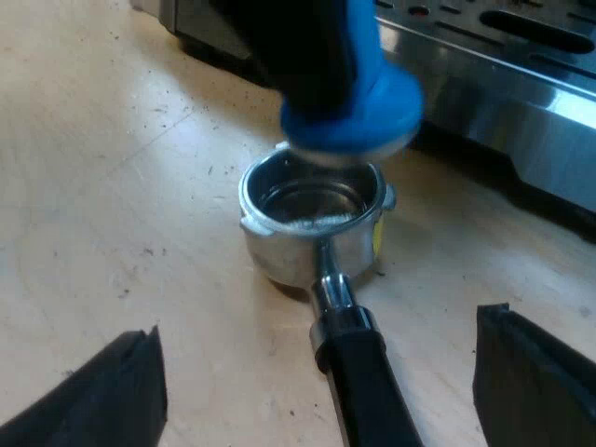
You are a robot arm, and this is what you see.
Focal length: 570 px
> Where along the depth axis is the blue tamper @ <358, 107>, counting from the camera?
Roughly 7.3 inches.
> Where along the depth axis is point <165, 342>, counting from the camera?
Roughly 9.0 inches.
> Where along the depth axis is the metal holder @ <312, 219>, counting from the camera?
Roughly 10.1 inches.
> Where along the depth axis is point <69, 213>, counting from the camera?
Roughly 10.8 inches.
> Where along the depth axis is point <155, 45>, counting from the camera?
Roughly 14.8 inches.
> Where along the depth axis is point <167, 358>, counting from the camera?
Roughly 8.8 inches.
